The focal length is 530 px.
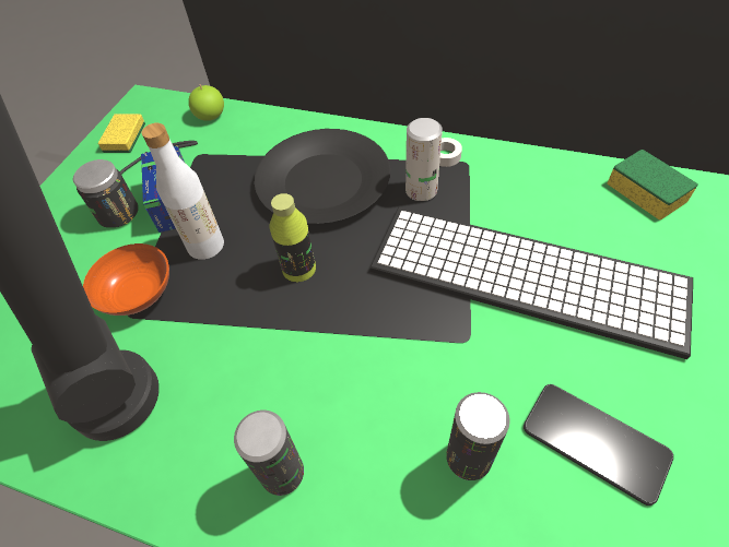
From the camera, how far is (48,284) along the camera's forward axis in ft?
1.59

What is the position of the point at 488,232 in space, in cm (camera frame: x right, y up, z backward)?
(18.8, 6.4, -82.0)

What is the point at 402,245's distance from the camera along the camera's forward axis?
32.01 inches

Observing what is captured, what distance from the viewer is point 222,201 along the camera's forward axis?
2.998 ft

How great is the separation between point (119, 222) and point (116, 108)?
355 mm

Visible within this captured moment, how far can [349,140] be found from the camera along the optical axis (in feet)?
3.17

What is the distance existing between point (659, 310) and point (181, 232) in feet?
2.23

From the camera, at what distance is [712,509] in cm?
59.4

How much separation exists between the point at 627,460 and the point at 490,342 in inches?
8.18

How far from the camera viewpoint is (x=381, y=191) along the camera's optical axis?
0.88 m

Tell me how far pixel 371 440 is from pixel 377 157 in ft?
1.62

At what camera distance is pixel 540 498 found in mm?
608

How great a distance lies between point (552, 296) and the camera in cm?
74.5

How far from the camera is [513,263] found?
0.79 meters

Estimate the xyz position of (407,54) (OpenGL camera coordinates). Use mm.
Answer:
(94, 490, -1185)

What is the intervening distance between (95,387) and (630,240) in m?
0.76

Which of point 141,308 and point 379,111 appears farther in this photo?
point 379,111

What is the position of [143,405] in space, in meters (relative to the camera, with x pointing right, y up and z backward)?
(-0.280, -0.167, -0.666)

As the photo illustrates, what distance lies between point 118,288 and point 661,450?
76.4 centimetres
